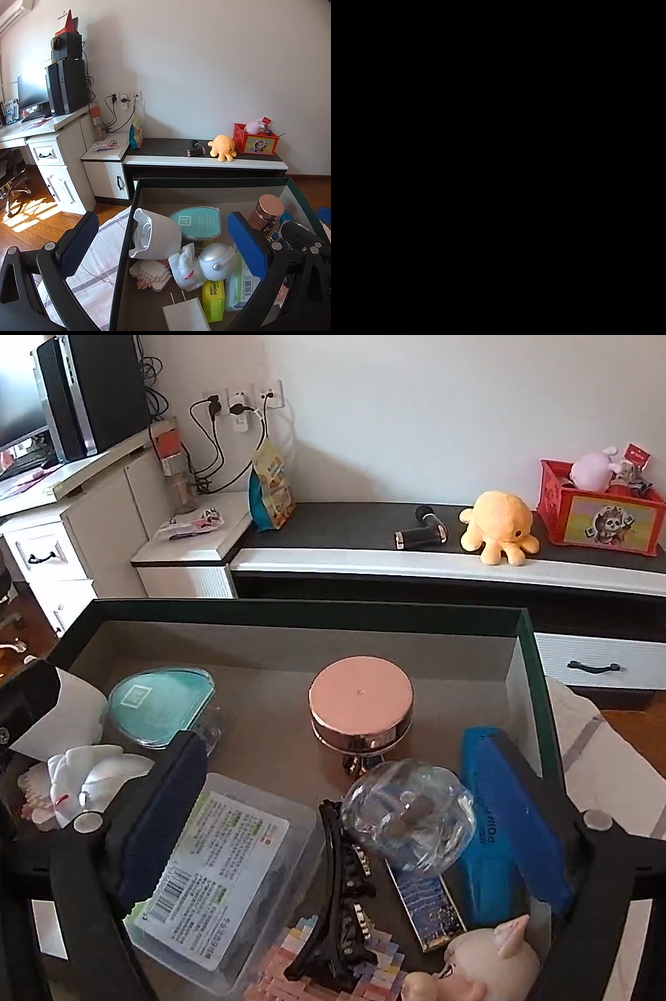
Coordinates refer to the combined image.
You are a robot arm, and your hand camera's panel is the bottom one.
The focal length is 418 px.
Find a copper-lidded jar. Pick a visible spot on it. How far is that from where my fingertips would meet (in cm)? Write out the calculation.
Where the fingertips would meet: at (343, 745), depth ≈ 12.9 cm
Copper-lidded jar: at (361, 708), depth ≈ 17.4 cm
Forward = object depth − fingertip depth = 17.4 − 12.9 = 4.5 cm
Right of the fingertips ≈ 0.8 cm
Down from the fingertips ≈ -0.3 cm
Distance = √(forward² + right² + down²) = √(4.5² + 0.8² + (-0.3)²) = 4.6 cm
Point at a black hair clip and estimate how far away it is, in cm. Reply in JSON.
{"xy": [341, 896], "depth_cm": 13.4}
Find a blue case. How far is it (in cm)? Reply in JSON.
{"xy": [487, 868], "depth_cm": 14.3}
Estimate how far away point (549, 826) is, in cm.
7.0
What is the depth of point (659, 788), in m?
0.167
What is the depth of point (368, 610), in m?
0.227
